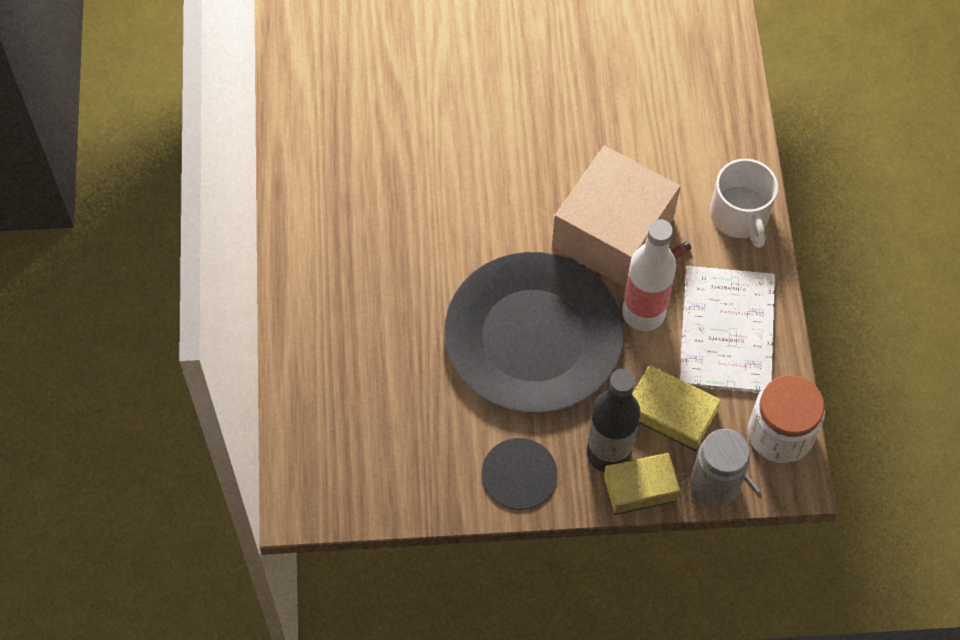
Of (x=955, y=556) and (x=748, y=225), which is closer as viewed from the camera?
(x=748, y=225)

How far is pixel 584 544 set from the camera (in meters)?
2.996

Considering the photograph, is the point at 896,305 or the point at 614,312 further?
the point at 896,305

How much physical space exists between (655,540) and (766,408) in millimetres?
730

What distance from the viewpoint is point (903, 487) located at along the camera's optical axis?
3.046m

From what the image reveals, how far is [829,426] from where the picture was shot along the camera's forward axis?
3.095 m

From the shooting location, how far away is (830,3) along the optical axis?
3.493m

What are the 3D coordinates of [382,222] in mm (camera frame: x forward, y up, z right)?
(2553, 138, -138)

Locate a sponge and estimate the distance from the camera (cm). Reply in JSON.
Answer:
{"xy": [641, 484], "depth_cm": 233.8}

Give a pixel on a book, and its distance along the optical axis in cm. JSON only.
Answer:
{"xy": [727, 329], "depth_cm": 247.1}

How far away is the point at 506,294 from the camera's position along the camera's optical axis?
2498 mm

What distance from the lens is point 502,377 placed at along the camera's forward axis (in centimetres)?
243.9

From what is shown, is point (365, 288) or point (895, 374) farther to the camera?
point (895, 374)

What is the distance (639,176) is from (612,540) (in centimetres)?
76.5

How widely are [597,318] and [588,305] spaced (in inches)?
0.93

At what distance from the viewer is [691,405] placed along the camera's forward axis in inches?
94.17

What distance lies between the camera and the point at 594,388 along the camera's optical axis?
2.419 m

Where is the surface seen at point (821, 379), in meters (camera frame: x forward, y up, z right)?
(3.135, -0.103, 0.594)

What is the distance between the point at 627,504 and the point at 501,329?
31.2 cm
